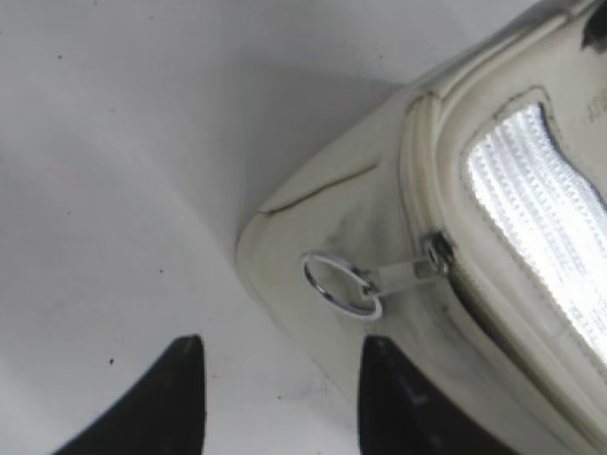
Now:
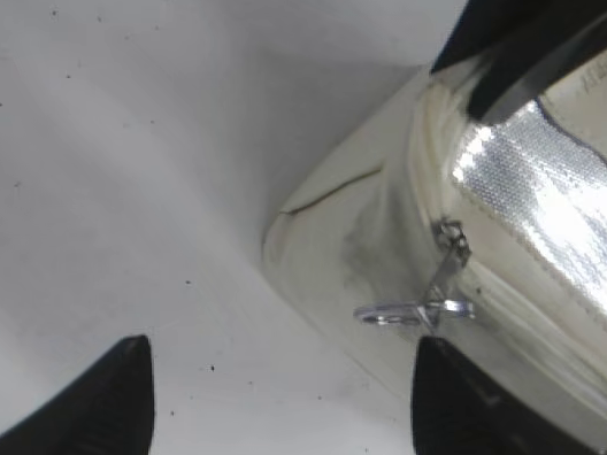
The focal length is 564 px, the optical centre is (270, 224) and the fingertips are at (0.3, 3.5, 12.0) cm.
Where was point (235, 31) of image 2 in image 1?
[228, 30]
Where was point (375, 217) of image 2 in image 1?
[357, 220]
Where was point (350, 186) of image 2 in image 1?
[328, 189]
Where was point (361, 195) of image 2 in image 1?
[344, 199]
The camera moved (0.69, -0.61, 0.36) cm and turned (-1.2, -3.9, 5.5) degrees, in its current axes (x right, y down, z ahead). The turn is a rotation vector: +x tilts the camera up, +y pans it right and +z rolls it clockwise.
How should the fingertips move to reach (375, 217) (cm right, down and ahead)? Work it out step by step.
Match in image 1: (357, 220)
Lens distortion: small
With the camera's turn undone = (357, 220) rotated by (1.2, 3.9, -5.5) degrees = (395, 198)
Shift in x = 395 - 375 = 20 px
Pixels from centre = 395 - 270 = 125 px
Depth = (focal length * move right - pixels from centre * move ahead) / shift = (564 * 0.69 - 125 * 0.36) / 20 = (389.16 - 45) / 20 = 344.16 / 20 = 17.2 cm
Right of the camera = (x - centre x) * depth / focal length = (375 - 270) * 17.2 / 564 = 3.2 cm
Down from the camera = (y - centre y) * depth / focal length = (217 - 224) * 17.2 / 564 = -0.2 cm
From the fingertips = (right, down, depth) - fingertips = (3.2, -0.2, 17.2) - (0.3, 3.5, 12.0) = (2.9, -3.7, 5.2) cm
Would closing now pinch that exact spot? no
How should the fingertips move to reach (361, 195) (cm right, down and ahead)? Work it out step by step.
Match in image 1: (344, 199)
Lens distortion: small
With the camera's turn undone = (344, 199) rotated by (1.2, 3.9, -5.5) degrees = (380, 178)
Shift in x = 380 - 361 = 19 px
Pixels from centre = 380 - 270 = 110 px
Depth = (focal length * move right - pixels from centre * move ahead) / shift = (564 * 0.69 - 110 * 0.36) / 19 = (389.16 - 39.6) / 19 = 349.56 / 19 = 18.4 cm
Right of the camera = (x - centre x) * depth / focal length = (361 - 270) * 18.4 / 564 = 3.0 cm
Down from the camera = (y - centre y) * depth / focal length = (195 - 224) * 18.4 / 564 = -0.9 cm
From the fingertips = (right, down, depth) - fingertips = (3.0, -0.9, 18.4) - (0.3, 3.5, 12.0) = (2.7, -4.4, 6.4) cm
Would closing now pinch that exact spot? no
